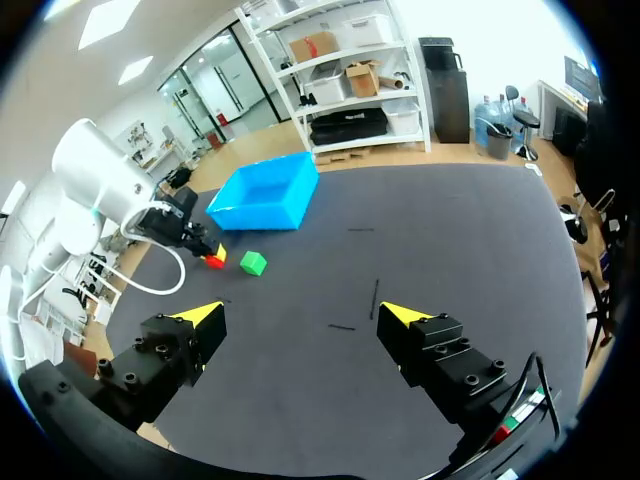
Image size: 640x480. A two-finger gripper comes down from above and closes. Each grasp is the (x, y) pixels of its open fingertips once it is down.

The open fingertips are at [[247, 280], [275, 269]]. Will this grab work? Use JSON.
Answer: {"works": false, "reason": "slips"}

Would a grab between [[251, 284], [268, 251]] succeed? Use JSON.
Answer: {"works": true}

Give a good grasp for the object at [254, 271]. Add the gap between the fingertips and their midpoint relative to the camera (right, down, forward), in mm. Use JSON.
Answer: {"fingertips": [[247, 283], [262, 250]], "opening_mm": 70, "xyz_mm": [-98, 60, 373]}

